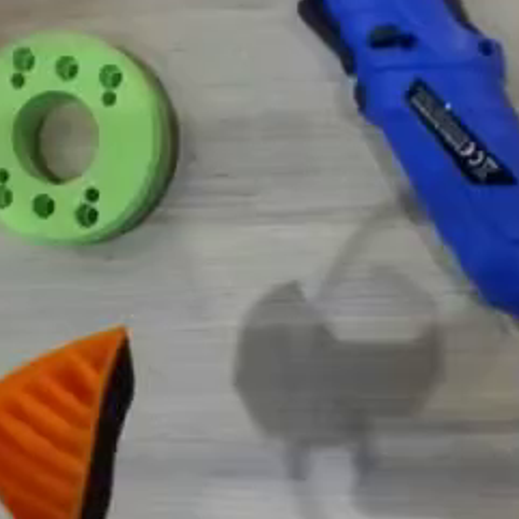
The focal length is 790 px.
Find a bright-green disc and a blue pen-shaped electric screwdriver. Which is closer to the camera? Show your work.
Bright-green disc: pixel (59, 67), depth ≈ 32.7 cm
Blue pen-shaped electric screwdriver: pixel (380, 7), depth ≈ 26.6 cm
Depths: 26.6 < 32.7
Answer: blue pen-shaped electric screwdriver
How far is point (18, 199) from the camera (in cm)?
33.0
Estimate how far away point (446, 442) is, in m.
0.334
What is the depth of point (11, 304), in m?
0.356
